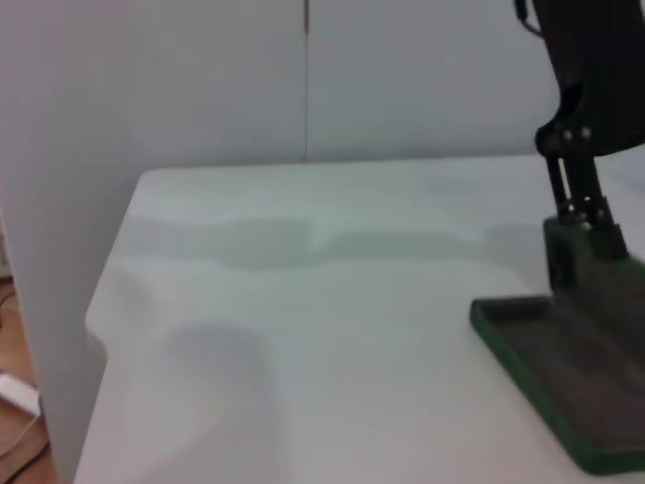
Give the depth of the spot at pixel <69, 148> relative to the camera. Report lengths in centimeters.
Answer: Somewhere near 75.7cm.
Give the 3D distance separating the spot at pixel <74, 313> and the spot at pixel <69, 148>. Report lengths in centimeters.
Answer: approx 22.8cm
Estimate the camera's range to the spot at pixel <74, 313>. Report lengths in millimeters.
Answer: Depth: 837mm.
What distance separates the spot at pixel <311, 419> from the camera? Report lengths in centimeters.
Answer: The spot at pixel <311, 419> sits about 34.8cm away.
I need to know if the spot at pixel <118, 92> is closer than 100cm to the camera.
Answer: Yes
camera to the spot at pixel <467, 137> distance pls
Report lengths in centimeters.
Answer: I'd estimate 84.2cm.
